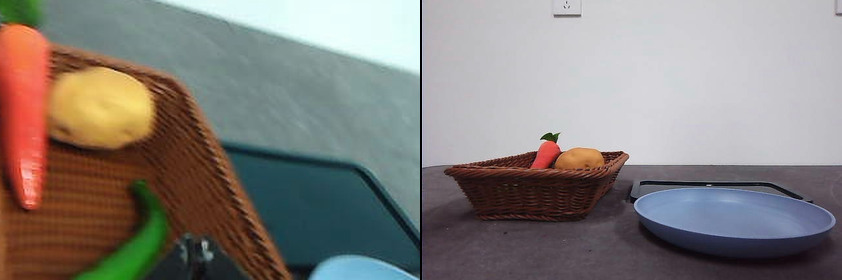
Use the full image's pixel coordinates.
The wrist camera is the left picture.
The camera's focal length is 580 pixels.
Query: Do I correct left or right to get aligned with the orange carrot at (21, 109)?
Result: left
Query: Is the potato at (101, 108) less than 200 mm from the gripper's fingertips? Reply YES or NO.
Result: NO
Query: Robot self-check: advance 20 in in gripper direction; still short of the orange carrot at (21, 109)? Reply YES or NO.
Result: NO
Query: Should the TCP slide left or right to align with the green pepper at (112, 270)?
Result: left
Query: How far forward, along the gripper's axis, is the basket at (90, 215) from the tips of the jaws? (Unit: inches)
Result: 10.0 in
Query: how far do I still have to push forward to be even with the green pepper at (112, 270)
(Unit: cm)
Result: 17.7 cm
